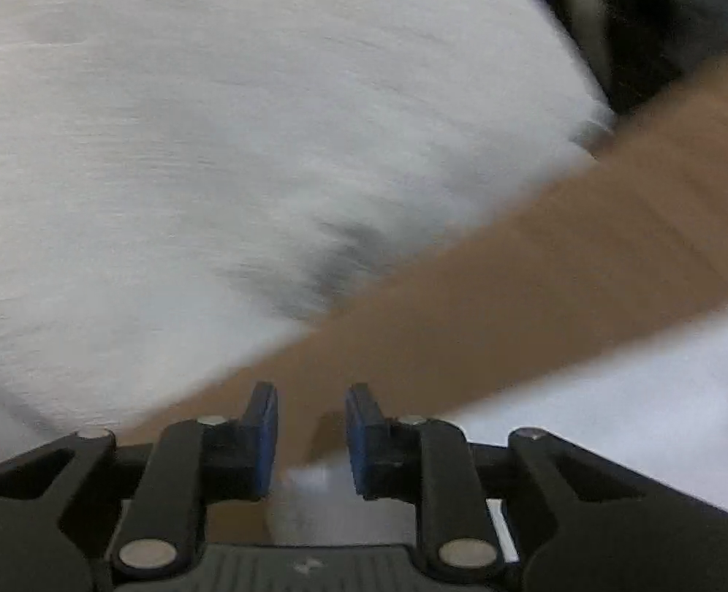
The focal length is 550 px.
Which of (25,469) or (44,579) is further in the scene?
(25,469)

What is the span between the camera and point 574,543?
6.6 centimetres

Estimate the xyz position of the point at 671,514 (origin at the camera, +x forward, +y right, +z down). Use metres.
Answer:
(0.070, 0.048, 0.033)

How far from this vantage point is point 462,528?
0.235 feet

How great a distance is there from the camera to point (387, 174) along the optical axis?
13.73 inches

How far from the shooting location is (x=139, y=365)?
1.086ft

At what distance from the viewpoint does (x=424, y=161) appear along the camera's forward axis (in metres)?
0.35

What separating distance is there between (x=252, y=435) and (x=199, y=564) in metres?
0.04

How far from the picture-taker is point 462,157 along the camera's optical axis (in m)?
0.36

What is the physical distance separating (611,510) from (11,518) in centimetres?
8.7

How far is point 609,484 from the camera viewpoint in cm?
8.3

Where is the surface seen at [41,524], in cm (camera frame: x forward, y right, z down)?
(6.3, -4.4, 3.2)

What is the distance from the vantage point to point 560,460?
90 mm

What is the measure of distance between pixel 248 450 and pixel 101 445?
27 mm

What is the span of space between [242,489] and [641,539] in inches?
2.66

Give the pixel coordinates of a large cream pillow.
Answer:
(79, 74)
